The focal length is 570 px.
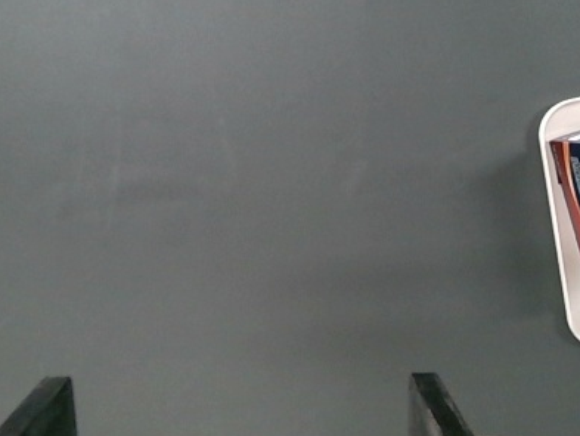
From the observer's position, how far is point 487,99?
1.899 ft

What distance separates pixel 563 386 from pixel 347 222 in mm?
302

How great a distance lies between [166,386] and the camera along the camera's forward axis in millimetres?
620

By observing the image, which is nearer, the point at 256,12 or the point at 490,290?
the point at 256,12

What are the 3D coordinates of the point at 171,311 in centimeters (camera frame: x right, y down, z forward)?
(-12.5, 9.7, 60.5)

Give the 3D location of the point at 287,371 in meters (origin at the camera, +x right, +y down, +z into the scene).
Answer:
(-0.004, 0.164, 0.622)

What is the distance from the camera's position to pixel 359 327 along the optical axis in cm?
61.6

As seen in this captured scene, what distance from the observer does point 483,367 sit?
63.0cm

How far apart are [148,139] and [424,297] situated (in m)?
0.33

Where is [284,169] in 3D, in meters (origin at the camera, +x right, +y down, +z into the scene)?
(-0.006, -0.050, 0.583)

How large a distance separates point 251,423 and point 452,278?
0.875ft

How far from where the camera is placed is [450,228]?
601mm

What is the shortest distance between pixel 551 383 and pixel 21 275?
1.900 feet

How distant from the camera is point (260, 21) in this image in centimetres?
55.6

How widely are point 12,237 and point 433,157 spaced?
1.446ft

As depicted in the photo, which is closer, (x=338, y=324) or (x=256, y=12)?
(x=256, y=12)

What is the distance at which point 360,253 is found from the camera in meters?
0.60

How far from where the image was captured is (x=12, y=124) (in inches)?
22.23

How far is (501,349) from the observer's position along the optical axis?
2.057ft

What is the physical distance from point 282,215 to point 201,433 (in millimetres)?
257
